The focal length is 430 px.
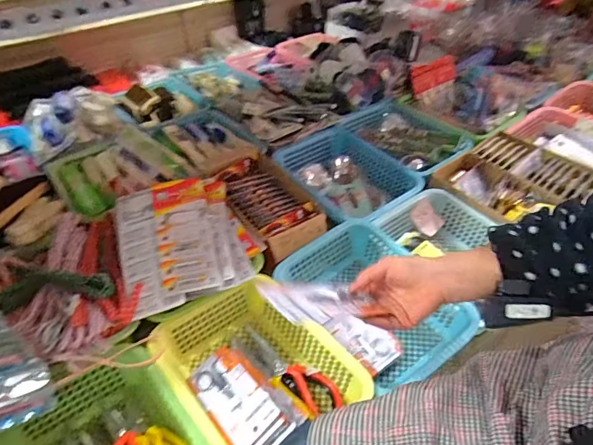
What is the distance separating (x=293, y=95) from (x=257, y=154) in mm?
311

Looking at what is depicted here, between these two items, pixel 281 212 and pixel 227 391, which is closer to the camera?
pixel 227 391

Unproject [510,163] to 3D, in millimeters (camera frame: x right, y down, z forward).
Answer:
(472, -125, 930)

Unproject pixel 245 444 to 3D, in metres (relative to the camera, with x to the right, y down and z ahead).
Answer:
(-0.063, 0.281, 0.517)

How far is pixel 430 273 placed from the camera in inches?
18.41

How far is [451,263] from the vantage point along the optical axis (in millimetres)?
464

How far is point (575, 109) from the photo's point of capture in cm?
116.2

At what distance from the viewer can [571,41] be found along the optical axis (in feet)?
4.311

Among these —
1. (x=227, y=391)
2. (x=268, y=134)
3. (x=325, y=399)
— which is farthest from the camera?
(x=268, y=134)

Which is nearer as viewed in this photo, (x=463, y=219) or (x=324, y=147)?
(x=463, y=219)

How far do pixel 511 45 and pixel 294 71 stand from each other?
66.4 centimetres

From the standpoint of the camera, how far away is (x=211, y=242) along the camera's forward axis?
2.361 ft

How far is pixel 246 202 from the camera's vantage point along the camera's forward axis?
865 millimetres

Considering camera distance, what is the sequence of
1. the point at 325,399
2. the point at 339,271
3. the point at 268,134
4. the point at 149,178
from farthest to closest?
the point at 268,134 → the point at 149,178 → the point at 339,271 → the point at 325,399

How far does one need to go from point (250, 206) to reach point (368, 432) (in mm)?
532

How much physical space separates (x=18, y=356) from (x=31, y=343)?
0.067 ft

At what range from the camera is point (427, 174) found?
3.013 ft

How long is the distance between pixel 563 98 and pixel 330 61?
0.664 m

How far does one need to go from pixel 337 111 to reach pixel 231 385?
751mm

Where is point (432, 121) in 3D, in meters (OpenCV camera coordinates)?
(0.352, -0.254, 1.109)

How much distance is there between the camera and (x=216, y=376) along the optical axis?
0.597 meters

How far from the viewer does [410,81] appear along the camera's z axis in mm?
1200

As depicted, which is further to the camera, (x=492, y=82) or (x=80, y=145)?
(x=492, y=82)
